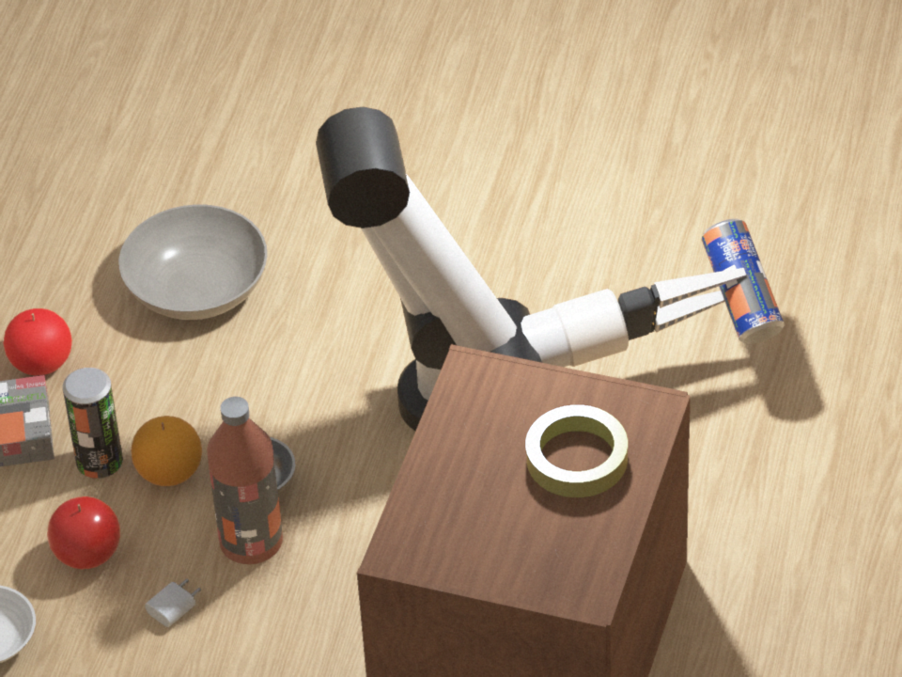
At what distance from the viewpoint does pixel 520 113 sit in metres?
4.27

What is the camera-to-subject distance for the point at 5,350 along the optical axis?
3.98 meters

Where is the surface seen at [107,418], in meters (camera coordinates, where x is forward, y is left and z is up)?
(3.826, 0.377, -0.088)

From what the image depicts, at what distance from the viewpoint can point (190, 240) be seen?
162.06 inches

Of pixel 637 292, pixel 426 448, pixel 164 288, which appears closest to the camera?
pixel 426 448

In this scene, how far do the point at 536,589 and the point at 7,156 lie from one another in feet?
3.75

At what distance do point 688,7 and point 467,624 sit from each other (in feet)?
3.96

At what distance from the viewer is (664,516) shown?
11.729 feet

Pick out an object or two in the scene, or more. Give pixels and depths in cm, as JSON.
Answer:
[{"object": "can", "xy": [747, 291], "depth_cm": 384.5}, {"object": "charger", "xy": [171, 603], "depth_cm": 374.1}]

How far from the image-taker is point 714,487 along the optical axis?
384.9cm

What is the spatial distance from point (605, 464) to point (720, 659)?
31.7 centimetres

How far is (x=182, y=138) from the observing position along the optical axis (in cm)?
425.9

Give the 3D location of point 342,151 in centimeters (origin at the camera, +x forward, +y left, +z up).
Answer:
(361.9, 11.3, 19.4)

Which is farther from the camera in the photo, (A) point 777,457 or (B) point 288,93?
(B) point 288,93

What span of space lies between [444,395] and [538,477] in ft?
0.51

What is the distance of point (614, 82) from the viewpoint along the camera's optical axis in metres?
4.30

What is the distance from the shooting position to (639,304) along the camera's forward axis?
381.4 cm

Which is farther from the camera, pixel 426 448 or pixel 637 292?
pixel 637 292
